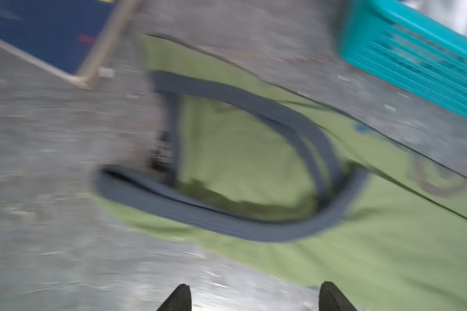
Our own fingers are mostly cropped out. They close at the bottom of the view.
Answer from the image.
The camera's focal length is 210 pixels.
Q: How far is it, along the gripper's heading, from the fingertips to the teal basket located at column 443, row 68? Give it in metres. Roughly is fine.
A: 0.16 metres
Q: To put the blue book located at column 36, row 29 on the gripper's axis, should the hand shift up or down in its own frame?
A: Up
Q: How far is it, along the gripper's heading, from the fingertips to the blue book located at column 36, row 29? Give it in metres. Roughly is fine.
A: 0.18 metres
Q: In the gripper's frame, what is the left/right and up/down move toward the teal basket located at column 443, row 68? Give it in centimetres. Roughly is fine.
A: 18 centimetres right / 9 centimetres up
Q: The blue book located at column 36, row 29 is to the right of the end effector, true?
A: No
